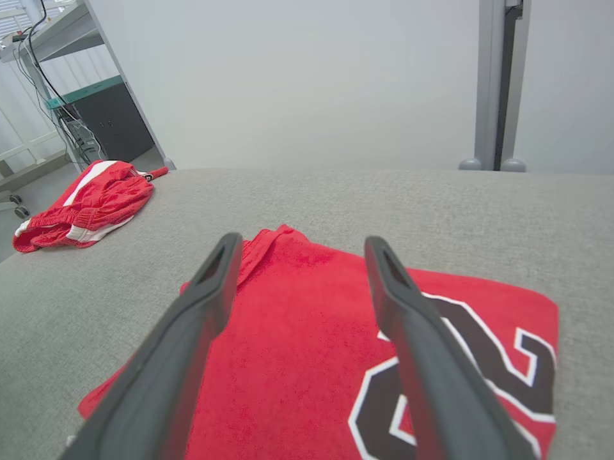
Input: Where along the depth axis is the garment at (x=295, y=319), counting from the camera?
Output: Roughly 7.1 in.
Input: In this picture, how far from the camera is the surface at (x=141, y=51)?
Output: Estimated at 33.5 in.
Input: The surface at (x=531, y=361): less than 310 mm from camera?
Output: yes
